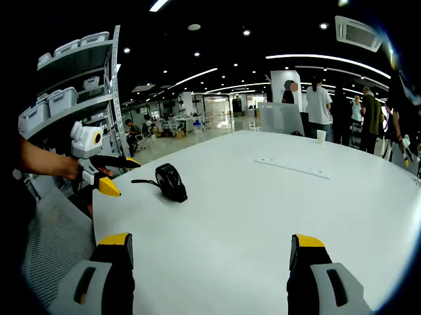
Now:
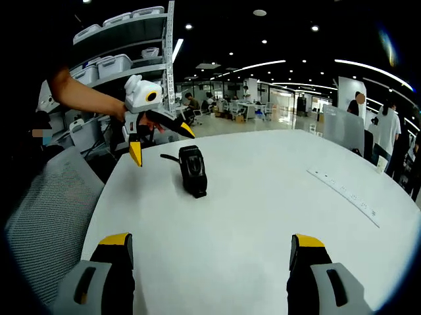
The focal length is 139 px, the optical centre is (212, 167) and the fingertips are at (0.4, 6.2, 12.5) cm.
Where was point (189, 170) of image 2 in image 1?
[170, 183]
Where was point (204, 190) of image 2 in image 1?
[185, 194]
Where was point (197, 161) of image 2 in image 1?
[175, 174]
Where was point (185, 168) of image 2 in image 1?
[167, 182]
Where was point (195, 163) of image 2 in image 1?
[174, 175]
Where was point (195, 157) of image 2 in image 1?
[172, 171]
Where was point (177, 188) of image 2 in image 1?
[161, 200]
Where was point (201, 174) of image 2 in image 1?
[179, 184]
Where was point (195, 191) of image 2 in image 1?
[179, 197]
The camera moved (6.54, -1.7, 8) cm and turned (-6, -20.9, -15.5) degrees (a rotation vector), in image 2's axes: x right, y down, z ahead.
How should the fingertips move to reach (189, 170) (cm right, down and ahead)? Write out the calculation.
Match in image 1: (170, 183)
Lens distortion: small
With the camera's turn undone = (170, 183) rotated by (6, 20.9, 15.5) degrees = (221, 163)
Parallax in x = 221 - 189 = 32 px
Pixels from centre = 221 - 212 = 9 px
Depth = (focal length * move right - pixels from centre * move ahead) / parallax = (139 * 6.54 - 9 * 8) / 32 = (909.06 - 72) / 32 = 837.06 / 32 = 26.2 cm
Right of the camera = (x - centre x) * depth / focal length = (189 - 212) * 26.2 / 139 = -4.3 cm
Down from the camera = (y - centre y) * depth / focal length = (170 - 167) * 26.2 / 139 = 0.6 cm
From the fingertips = (right, down, depth) - fingertips = (-4.3, 0.6, 26.2) - (0.4, 6.2, 12.5) = (-4.7, -5.6, 13.7) cm
Would the fingertips close on that exact spot? no
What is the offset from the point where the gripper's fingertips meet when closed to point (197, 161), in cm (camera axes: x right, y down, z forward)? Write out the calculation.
Match in image 1: (175, 174)
Lens distortion: small
With the camera's turn undone = (175, 174) rotated by (6, 20.9, 15.5) degrees = (227, 156)
Parallax in x = 227 - 197 = 30 px
Pixels from centre = 227 - 212 = 15 px
Depth = (focal length * move right - pixels from centre * move ahead) / parallax = (139 * 6.54 - 15 * 8) / 30 = (909.06 - 120) / 30 = 789.06 / 30 = 26.3 cm
Right of the camera = (x - centre x) * depth / focal length = (197 - 212) * 26.3 / 139 = -2.8 cm
Down from the camera = (y - centre y) * depth / focal length = (161 - 167) * 26.3 / 139 = -1.1 cm
From the fingertips = (right, down, depth) - fingertips = (-2.8, -1.1, 26.3) - (0.4, 6.2, 12.5) = (-3.2, -7.3, 13.8) cm
Would the fingertips close on that exact spot? no
